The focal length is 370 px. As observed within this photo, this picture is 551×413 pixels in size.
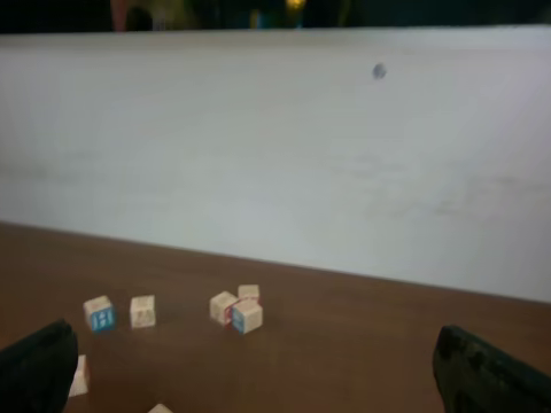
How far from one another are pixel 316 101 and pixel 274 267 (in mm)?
293

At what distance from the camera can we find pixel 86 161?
0.702 meters

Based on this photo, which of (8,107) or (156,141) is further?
(8,107)

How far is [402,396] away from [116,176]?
592 millimetres

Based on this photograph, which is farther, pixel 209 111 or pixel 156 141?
pixel 156 141

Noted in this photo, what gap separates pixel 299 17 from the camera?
0.568m

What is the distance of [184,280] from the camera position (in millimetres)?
614

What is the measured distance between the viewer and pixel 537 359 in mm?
481

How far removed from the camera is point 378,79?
539mm

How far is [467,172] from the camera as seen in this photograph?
558 mm

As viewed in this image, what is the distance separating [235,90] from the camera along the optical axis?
591 millimetres

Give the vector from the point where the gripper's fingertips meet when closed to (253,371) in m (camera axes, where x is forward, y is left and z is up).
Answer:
(0.344, 0.021, -0.160)

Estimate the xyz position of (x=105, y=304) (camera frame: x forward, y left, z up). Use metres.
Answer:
(0.493, 0.232, -0.134)

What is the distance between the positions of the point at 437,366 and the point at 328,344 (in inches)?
16.44

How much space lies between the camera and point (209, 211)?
68.2 centimetres

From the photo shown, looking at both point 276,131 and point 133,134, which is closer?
point 276,131

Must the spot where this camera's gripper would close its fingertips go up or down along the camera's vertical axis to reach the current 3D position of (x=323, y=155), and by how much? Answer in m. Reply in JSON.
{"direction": "up", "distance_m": 0.116}

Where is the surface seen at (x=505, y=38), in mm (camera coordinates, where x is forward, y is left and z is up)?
(487, -293, 214)

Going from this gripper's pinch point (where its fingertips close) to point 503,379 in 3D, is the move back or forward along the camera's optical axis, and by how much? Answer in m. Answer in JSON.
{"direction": "back", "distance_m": 0.023}

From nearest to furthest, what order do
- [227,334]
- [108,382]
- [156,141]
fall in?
1. [108,382]
2. [227,334]
3. [156,141]

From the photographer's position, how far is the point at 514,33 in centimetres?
48.3

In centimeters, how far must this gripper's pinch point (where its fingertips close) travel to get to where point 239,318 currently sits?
41.9

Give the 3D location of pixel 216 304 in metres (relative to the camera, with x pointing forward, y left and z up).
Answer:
(0.511, 0.082, -0.136)

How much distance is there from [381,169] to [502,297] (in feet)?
0.924

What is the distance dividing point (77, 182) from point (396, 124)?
0.604 m

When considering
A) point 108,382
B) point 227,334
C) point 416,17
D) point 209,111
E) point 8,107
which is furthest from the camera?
point 8,107

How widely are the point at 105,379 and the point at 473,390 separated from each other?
43.7 cm
